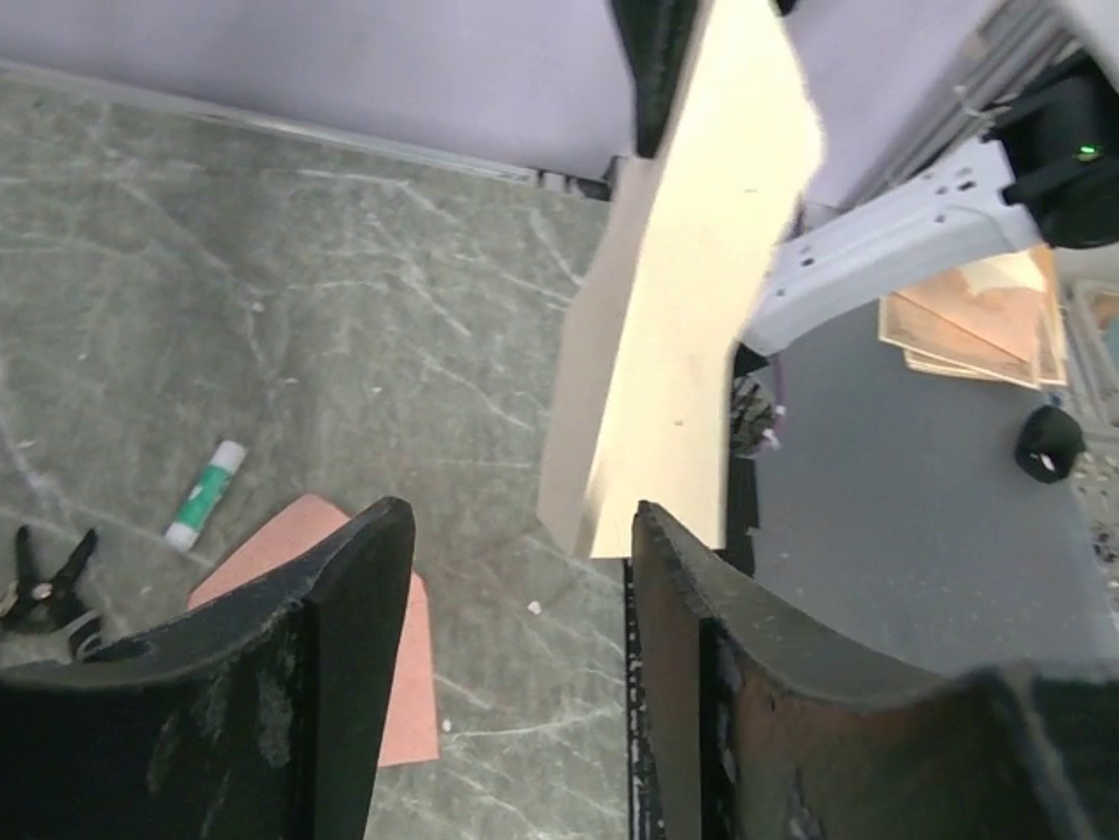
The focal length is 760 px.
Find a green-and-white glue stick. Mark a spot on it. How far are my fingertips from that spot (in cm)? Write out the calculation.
Where the fingertips would meet: at (519, 513), depth ≈ 14.9 cm
Green-and-white glue stick: at (184, 529), depth ≈ 52.2 cm
Ahead = object depth - fingertip depth = 52.2 - 14.9 = 37.3 cm
Right of the fingertips ≈ -24.8 cm
Down from the fingertips ≈ 5.5 cm
Total distance = sqrt(ahead^2 + right^2 + down^2) = sqrt(37.3^2 + (-24.8)^2 + 5.5^2) = 45.1 cm
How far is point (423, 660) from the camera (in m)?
0.541
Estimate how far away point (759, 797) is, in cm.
6.0
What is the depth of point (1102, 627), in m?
0.717
